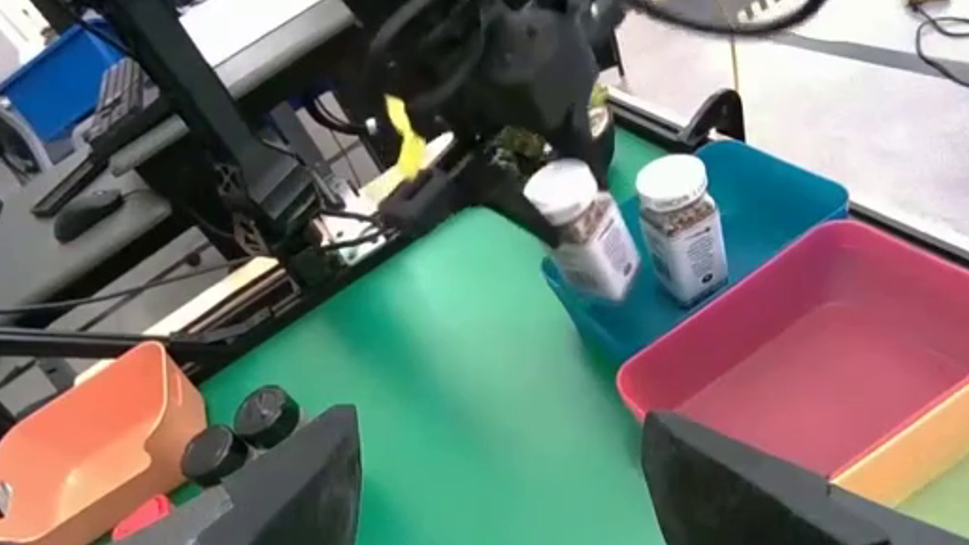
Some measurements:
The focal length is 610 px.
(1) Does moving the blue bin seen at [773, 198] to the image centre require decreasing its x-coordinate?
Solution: yes
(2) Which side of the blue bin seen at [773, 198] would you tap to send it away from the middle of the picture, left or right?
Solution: left
